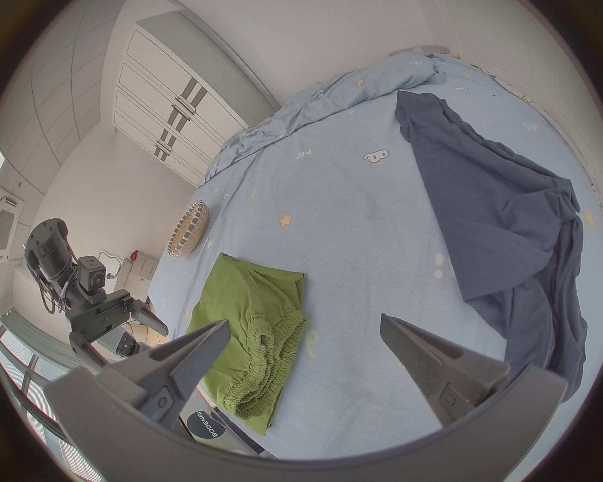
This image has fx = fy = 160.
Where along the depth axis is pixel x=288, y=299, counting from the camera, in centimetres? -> Roughly 23.7 centimetres
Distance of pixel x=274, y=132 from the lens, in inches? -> Roughly 25.5 inches
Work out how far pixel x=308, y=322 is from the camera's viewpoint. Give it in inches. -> Roughly 8.7 inches
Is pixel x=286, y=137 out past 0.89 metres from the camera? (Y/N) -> N
